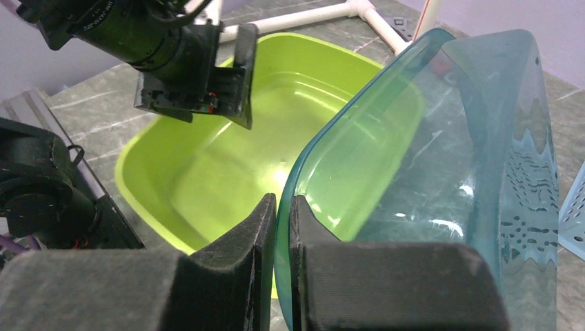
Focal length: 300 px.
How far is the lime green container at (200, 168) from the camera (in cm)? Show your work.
Actual span: about 35.6 cm
Opposite edges: (141, 216), (354, 54)
Apparent span = sqrt((354 - 141)^2 + (216 - 54)^2) = 268 px
Distance from the camera = focal length * actual span / apparent span = 300 * 35.6 / 268 = 39.9 cm
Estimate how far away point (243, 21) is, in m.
0.634
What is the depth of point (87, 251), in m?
0.034
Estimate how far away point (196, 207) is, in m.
0.395
